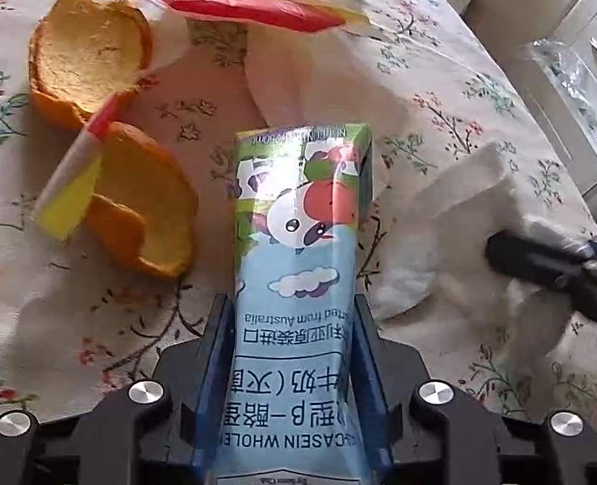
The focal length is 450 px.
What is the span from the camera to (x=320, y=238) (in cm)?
9.8

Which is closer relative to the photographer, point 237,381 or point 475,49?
point 237,381

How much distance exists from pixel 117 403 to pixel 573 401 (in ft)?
0.67

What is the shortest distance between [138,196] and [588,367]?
22.9 centimetres

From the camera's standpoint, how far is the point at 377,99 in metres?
0.24

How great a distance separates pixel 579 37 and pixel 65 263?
0.95 m

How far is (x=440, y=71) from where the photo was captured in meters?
0.29

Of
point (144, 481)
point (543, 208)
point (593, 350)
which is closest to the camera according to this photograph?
point (144, 481)

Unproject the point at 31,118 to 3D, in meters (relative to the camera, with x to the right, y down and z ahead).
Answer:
(-0.109, -0.048, 0.153)

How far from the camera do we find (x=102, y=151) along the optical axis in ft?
0.40

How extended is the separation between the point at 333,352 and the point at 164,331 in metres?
0.07

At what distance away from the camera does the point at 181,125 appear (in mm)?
181

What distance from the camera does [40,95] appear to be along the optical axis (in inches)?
5.14

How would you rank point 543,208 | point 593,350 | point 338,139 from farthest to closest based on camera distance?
point 543,208 > point 593,350 > point 338,139

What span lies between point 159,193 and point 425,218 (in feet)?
0.36

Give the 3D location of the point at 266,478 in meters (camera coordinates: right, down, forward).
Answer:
(-0.006, 0.052, 0.088)

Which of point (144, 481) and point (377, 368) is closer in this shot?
point (144, 481)

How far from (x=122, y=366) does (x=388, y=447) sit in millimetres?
86

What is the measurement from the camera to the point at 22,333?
116mm

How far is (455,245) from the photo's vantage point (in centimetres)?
18.2

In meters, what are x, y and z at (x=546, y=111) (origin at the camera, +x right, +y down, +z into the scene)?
(0.502, -0.251, 0.768)

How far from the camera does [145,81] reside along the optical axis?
18.4 cm

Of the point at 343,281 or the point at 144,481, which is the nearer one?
the point at 144,481
